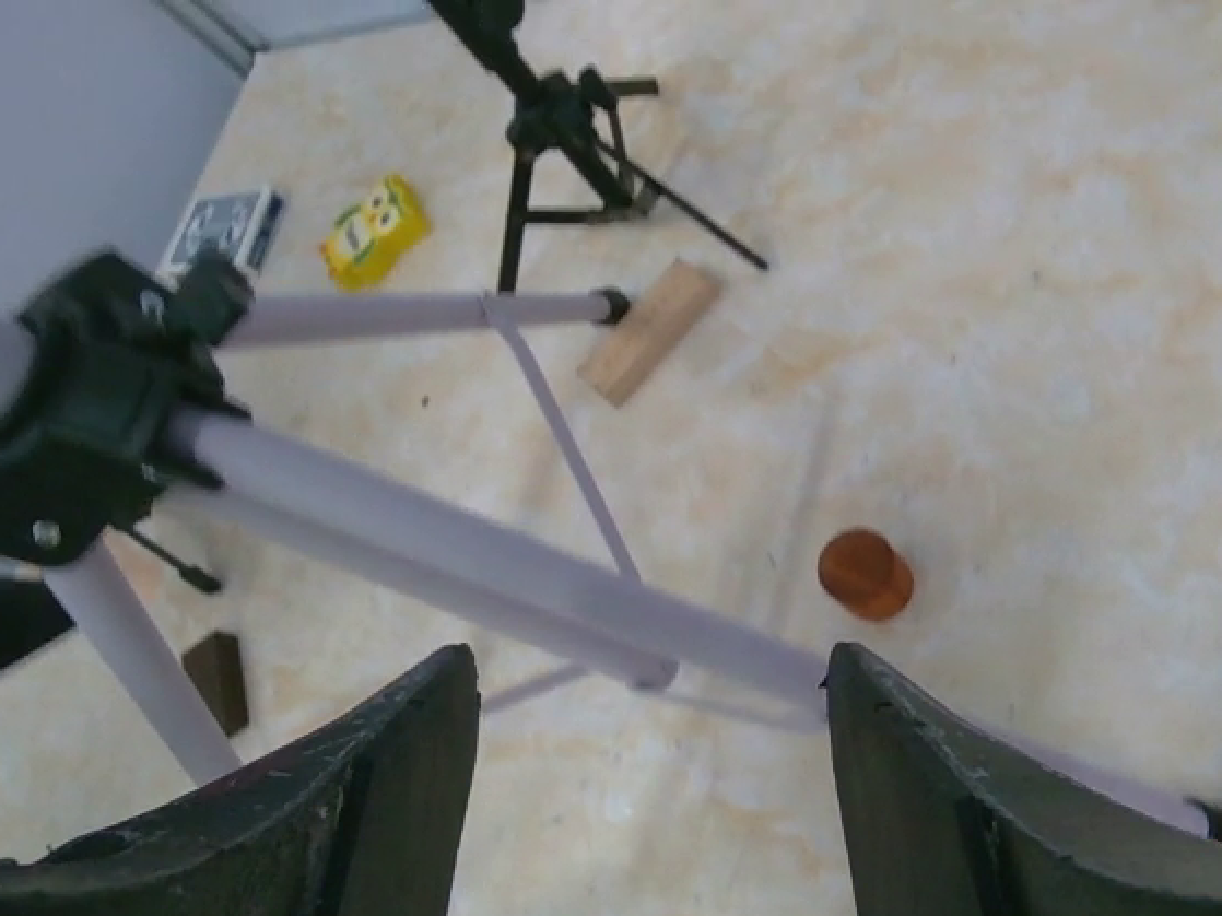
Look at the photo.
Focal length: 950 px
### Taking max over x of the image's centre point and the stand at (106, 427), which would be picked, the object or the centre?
the centre

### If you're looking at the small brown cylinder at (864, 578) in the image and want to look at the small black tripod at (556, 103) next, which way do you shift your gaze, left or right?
left

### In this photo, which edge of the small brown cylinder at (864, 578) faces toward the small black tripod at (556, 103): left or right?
left

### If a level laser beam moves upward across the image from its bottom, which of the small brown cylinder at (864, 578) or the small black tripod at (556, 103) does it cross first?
the small brown cylinder

